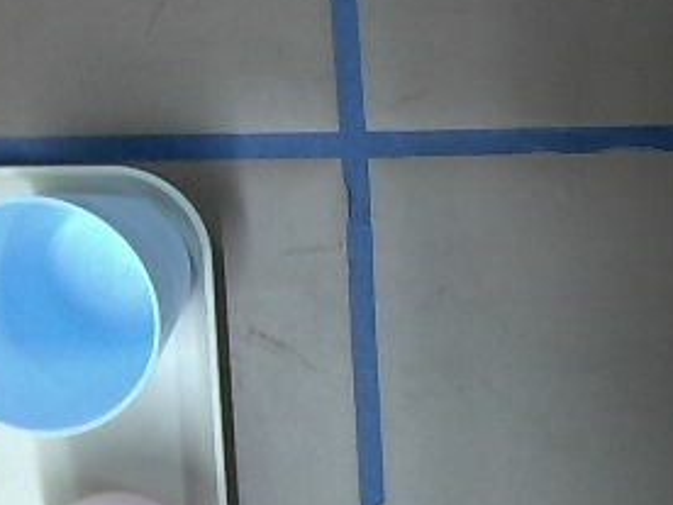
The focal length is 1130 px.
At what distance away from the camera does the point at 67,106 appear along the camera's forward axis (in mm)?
452

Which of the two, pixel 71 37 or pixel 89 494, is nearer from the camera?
pixel 71 37

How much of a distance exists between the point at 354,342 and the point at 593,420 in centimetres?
10.2

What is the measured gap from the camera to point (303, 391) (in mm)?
462

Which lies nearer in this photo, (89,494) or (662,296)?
(662,296)

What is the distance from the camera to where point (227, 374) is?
0.464m

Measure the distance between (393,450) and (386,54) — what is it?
15.8 centimetres

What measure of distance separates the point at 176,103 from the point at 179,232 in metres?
0.049

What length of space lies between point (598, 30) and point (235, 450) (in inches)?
8.70

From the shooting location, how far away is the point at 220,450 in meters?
0.464

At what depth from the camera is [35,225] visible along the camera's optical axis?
43.4 cm

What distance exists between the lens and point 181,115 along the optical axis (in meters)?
0.447

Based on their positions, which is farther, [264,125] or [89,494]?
[89,494]

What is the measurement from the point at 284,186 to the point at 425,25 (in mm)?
82

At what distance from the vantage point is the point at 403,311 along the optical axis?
0.451 metres

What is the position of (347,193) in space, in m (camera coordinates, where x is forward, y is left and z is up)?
(0.446, -0.005, 0.023)

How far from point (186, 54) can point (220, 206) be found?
0.058 metres

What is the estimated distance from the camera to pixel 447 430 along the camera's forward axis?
1.502ft

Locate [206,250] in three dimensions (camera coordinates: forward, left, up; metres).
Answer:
(0.442, 0.048, 0.001)

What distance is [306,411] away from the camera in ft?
1.520

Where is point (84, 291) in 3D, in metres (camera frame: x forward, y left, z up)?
(0.461, 0.097, -0.016)
